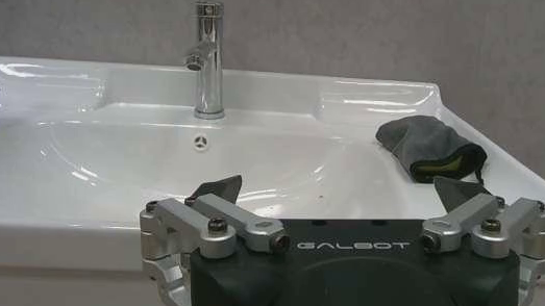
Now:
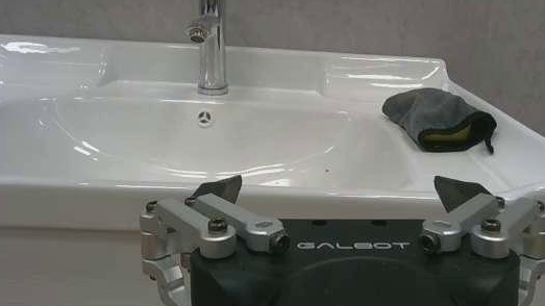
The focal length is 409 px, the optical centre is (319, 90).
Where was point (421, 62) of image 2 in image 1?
[415, 87]
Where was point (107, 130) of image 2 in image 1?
[104, 154]
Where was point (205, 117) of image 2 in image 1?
[201, 141]
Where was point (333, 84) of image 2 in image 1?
[328, 109]
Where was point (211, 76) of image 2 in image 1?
[207, 100]
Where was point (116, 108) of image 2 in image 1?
[112, 133]
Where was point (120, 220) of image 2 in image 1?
[114, 260]
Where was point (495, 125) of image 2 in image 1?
[486, 158]
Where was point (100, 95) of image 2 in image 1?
[97, 119]
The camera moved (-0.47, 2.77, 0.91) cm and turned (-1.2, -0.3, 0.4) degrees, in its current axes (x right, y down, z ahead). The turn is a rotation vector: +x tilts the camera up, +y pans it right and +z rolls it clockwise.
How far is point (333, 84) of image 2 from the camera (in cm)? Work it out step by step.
Match in image 1: (328, 109)
Lens distortion: small
Corrected for the turn = (328, 109) rotated by (1.2, 0.3, -0.4) degrees = (330, 100)
Shift in y = 100 - 84 = 16 px
Pixels from centre = 100 - 90 = 10 px
Depth = (focal length * move down - pixels from centre * move ahead) / shift = (409 * 2.77 - 10 * 0.91) / 16 = (1132.93 - 9.1) / 16 = 1123.83 / 16 = 70.2 cm
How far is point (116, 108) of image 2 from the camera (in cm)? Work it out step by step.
Match in image 1: (112, 133)
Lens distortion: small
Corrected for the turn = (112, 133) rotated by (1.2, 0.3, -0.4) degrees = (115, 126)
Shift in y = 126 - 108 = 18 px
Pixels from centre = 126 - 90 = 36 px
Depth = (focal length * move down - pixels from centre * move ahead) / shift = (409 * 2.77 - 36 * 0.91) / 18 = (1132.93 - 32.76) / 18 = 1100.17 / 18 = 61.1 cm
